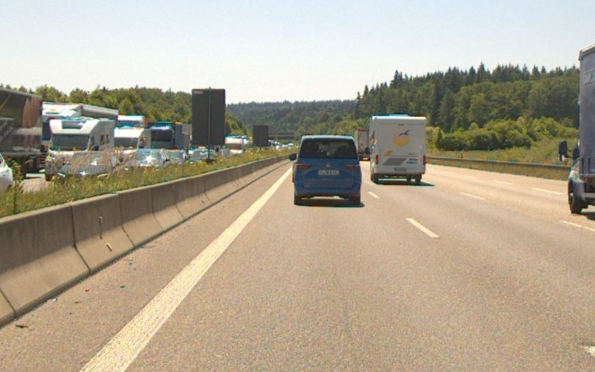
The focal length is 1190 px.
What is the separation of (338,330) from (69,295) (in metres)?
3.42

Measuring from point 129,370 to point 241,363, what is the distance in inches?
31.9

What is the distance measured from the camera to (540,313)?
11324 millimetres

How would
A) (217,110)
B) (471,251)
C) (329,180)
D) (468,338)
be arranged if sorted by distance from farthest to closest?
(217,110) > (329,180) > (471,251) > (468,338)

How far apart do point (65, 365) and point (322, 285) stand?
5315 mm

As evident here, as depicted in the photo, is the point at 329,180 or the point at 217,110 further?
the point at 217,110

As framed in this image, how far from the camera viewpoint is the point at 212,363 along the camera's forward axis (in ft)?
28.6

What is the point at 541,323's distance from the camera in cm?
1078

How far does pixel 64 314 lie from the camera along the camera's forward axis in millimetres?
11008

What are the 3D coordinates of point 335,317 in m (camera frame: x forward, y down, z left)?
(10.88, 1.15, -0.35)

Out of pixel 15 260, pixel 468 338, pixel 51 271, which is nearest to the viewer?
pixel 468 338

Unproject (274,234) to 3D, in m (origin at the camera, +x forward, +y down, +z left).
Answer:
(21.57, 0.83, 0.42)

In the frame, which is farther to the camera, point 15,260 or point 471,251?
point 471,251

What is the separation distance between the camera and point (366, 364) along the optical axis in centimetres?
854

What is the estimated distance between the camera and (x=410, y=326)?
10.5m

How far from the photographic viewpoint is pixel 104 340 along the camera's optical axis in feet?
31.7

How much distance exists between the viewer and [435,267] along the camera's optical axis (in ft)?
51.3

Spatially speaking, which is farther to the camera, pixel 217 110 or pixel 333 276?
pixel 217 110

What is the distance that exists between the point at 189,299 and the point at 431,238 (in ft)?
30.7

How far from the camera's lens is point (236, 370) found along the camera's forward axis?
8334 millimetres

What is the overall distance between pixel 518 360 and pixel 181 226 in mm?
14909

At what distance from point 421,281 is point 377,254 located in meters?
3.60

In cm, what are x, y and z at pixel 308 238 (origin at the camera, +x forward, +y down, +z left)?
(2052, 86, -20)
